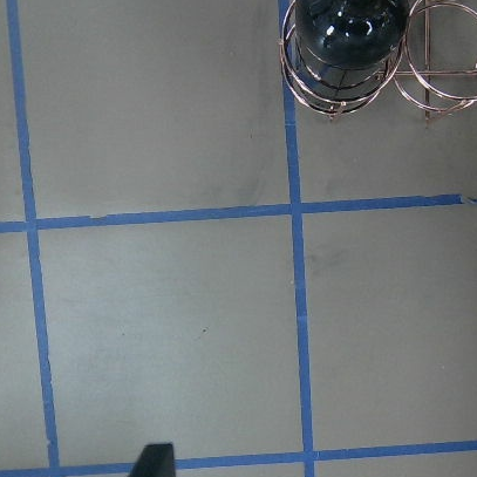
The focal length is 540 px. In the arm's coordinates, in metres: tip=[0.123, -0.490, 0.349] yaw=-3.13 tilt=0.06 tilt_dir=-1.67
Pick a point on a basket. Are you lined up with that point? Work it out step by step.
Basket: pixel (445, 53)
Where the gripper would land: (309, 299)
Gap right in the image ≈ 0.127 m
Gap up in the image ≈ 0.224 m
Image right, in the arm's axes = (cos(yaw), sin(yaw)) = (cos(-3.13), sin(-3.13)) = (-1.000, -0.012)
Image up, in the arm's axes = (-sin(yaw), cos(yaw)) = (0.012, -1.000)
Move = gap right × image right + gap up × image up = 0.127 × (-1.000, -0.012) + 0.224 × (0.012, -1.000) = (-0.124, -0.226) m
Target = tip + move = (0.123, -0.490) + (-0.124, -0.226) = (-0.001, -0.716) m
Length of the move = √((-0.124)² + (-0.226)²) = 0.258 m
Lined up (within 0.02 m)? 0.258 ≥ 0.02, so no
